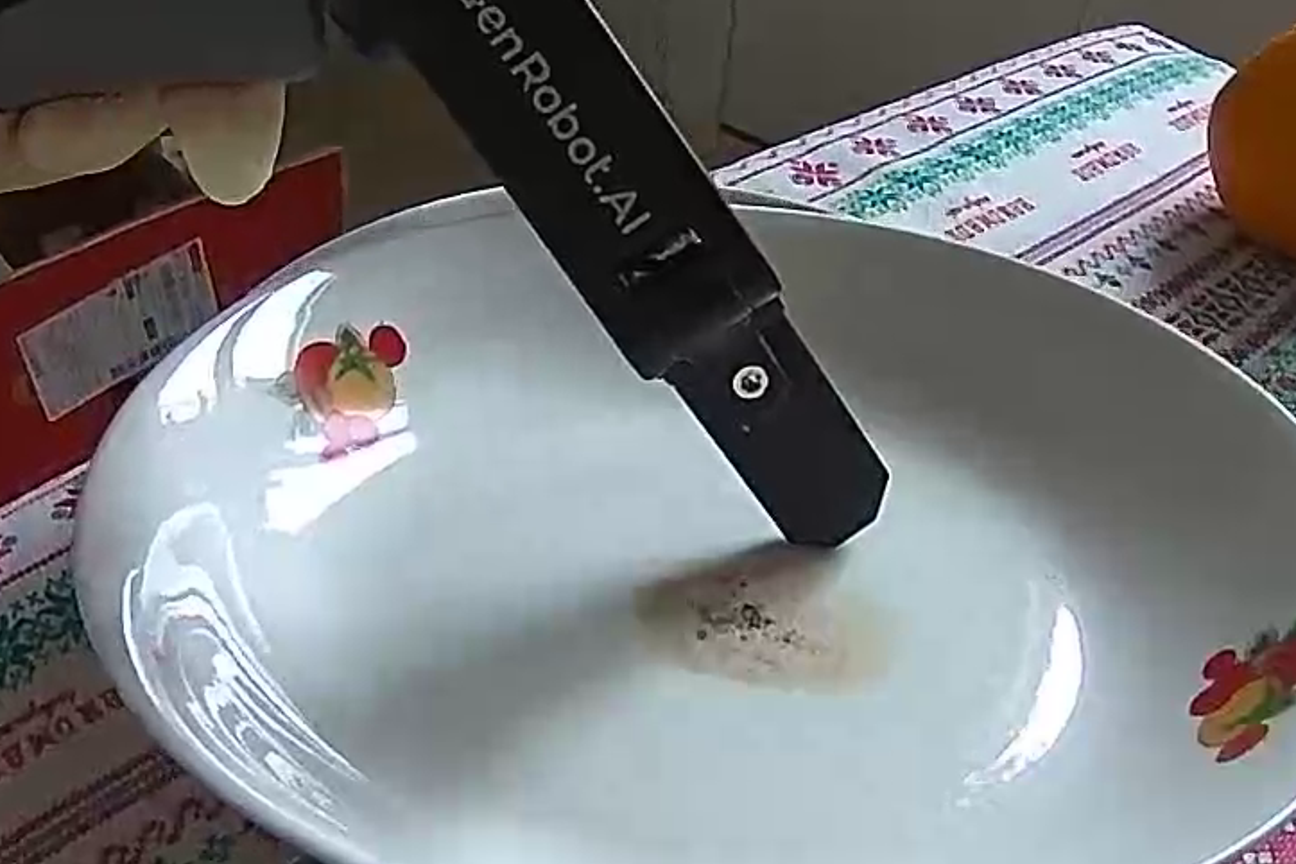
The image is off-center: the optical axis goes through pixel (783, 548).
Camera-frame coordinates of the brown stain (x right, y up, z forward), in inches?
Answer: (0.1, -0.4, 7.0)
